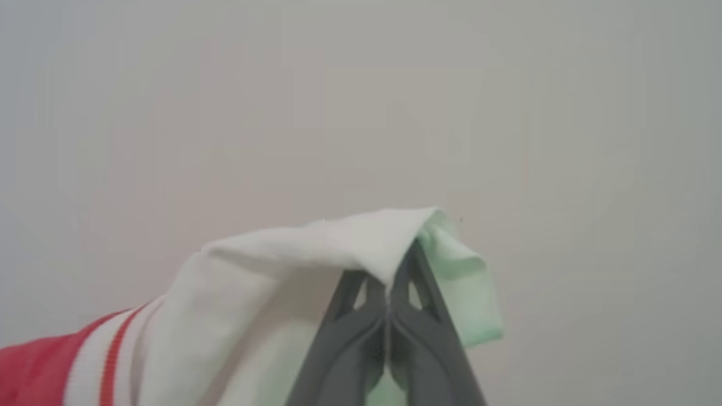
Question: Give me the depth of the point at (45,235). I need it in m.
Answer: Approx. 0.393 m.

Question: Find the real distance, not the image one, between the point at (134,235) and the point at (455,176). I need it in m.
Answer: Approx. 0.249 m.

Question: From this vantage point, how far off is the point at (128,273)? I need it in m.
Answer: Approx. 0.386 m.

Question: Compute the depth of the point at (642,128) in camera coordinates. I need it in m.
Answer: Approx. 0.345 m.

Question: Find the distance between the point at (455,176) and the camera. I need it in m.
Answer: Approx. 0.366 m.

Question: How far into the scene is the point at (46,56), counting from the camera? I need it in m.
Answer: Approx. 0.351 m.

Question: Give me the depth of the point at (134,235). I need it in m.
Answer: Approx. 0.378 m.

